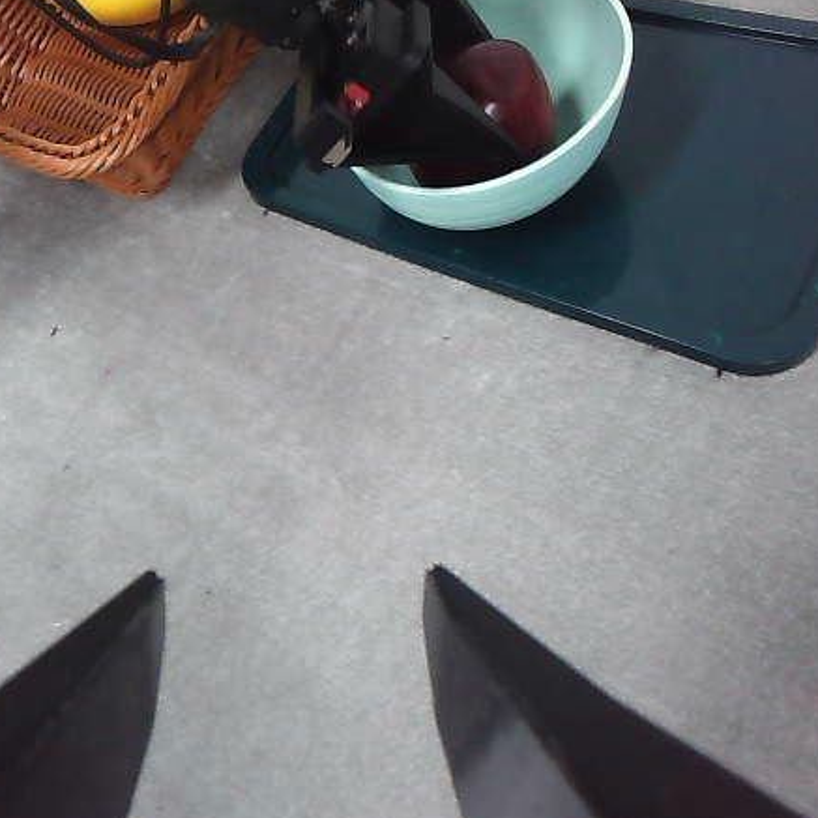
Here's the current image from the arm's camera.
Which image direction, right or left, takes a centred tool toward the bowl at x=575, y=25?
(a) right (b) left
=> (a)
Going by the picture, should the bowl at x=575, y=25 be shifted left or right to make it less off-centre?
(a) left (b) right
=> (a)
